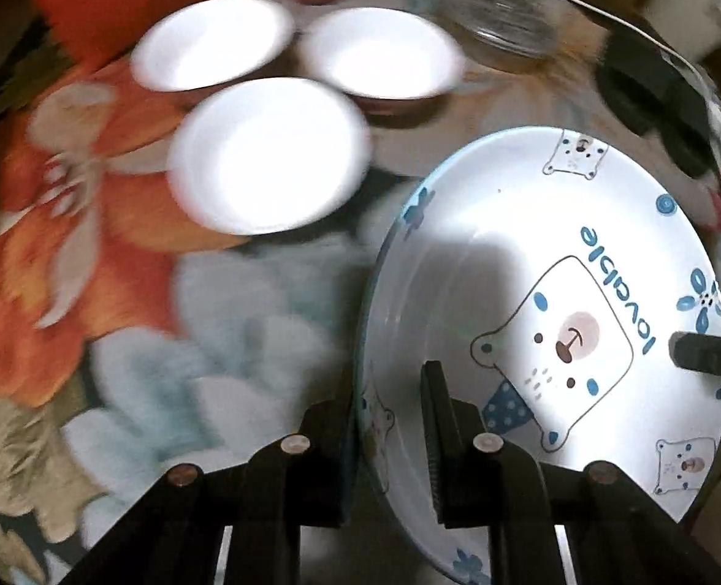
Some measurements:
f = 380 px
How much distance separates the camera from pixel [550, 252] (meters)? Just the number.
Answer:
0.147
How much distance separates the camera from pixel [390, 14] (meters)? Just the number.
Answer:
0.242
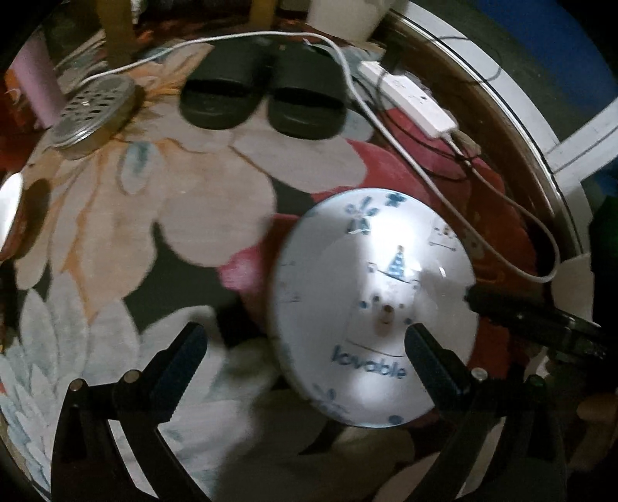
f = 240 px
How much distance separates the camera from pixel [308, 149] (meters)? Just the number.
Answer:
0.236
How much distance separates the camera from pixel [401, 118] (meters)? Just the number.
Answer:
0.302
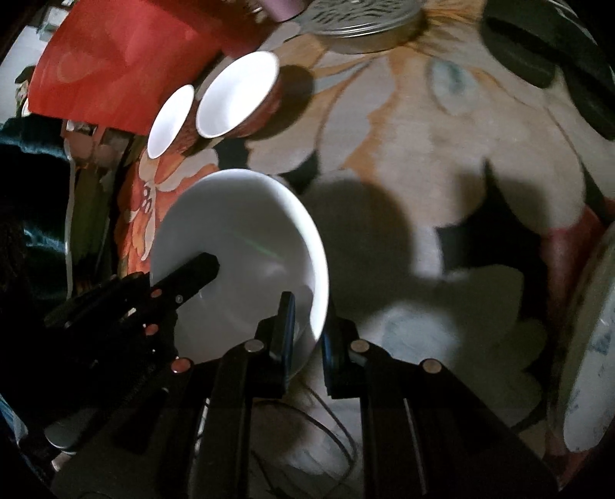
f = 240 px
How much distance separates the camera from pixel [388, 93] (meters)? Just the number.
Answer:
0.171
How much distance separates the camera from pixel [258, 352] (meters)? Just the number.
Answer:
0.074
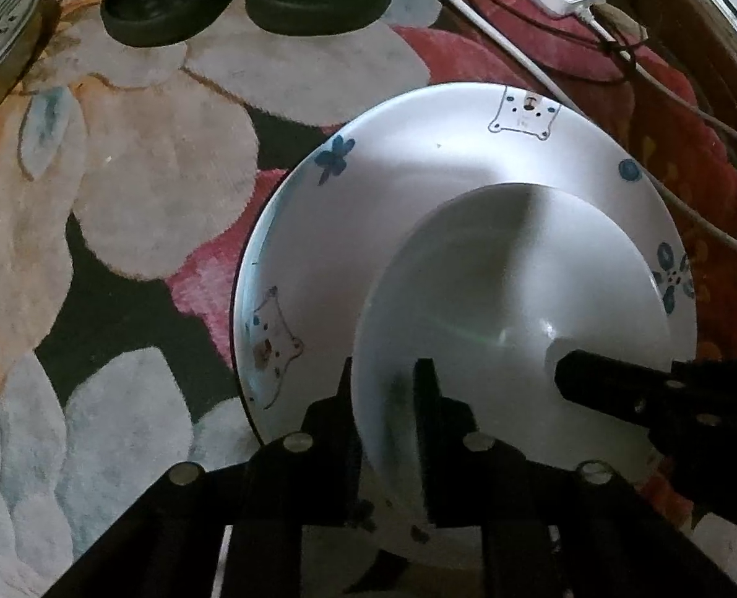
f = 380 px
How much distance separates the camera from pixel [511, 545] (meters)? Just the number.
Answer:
0.050
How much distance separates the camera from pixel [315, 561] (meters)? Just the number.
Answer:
0.150
